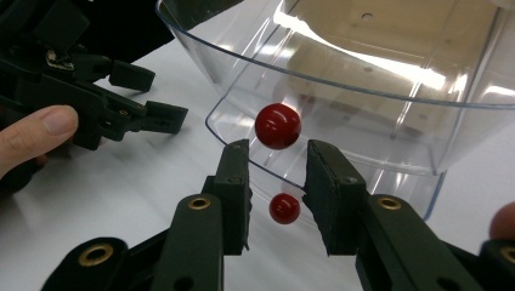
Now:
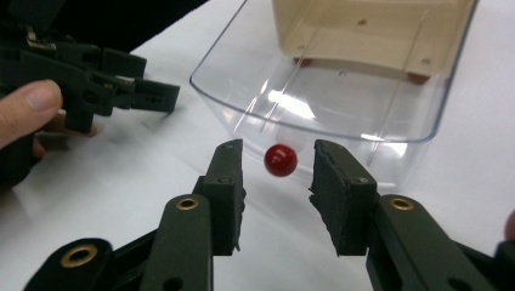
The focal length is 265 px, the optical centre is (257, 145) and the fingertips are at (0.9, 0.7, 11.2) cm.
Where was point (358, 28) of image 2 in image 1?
[365, 73]
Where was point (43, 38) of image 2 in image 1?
[61, 56]
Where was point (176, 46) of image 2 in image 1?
[183, 59]
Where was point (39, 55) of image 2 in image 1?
[59, 79]
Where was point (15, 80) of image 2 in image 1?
[32, 101]
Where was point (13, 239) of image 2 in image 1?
[13, 250]
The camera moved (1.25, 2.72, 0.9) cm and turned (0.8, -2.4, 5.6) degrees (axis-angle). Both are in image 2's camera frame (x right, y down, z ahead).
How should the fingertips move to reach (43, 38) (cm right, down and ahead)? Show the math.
In image 1: (61, 56)
Lens distortion: small
Without the rotation = (61, 56) rotated by (-0.8, 2.4, -5.6) degrees = (71, 81)
Parallax in y = 81 - 38 = 43 px
Pixels from centre = 81 - 145 = -64 px
Depth = (focal length * move down - pixels from centre * move ahead) / parallax = (265 * 2.72 - (-64) * 0.9) / 43 = (720.8 - (-57.6)) / 43 = 778.4 / 43 = 18.1 cm
Right of the camera ≈ -14.8 cm
Down from the camera ≈ -7.4 cm
From the fingertips = (right, down, depth) - fingertips = (-14.8, -7.4, 18.1) - (0.9, 0.7, 11.2) = (-15.7, -8.1, 6.9) cm
Between the fingers? no
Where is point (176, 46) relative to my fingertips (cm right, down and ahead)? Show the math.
In image 1: (183, 59)
Lens distortion: small
Without the rotation = (183, 59) rotated by (-0.8, 2.4, -5.6) degrees = (187, 71)
Parallax in y = 71 - 46 = 25 px
Pixels from centre = 71 - 145 = -74 px
Depth = (focal length * move down - pixels from centre * move ahead) / parallax = (265 * 2.72 - (-74) * 0.9) / 25 = (720.8 - (-66.6)) / 25 = 787.4 / 25 = 31.5 cm
Right of the camera = (x - centre x) * depth / focal length = (176 - 257) * 31.5 / 265 = -9.6 cm
Down from the camera = (y - centre y) * depth / focal length = (46 - 145) * 31.5 / 265 = -11.8 cm
From the fingertips = (right, down, depth) - fingertips = (-9.6, -11.8, 31.5) - (0.9, 0.7, 11.2) = (-10.5, -12.5, 20.3) cm
Between the fingers? no
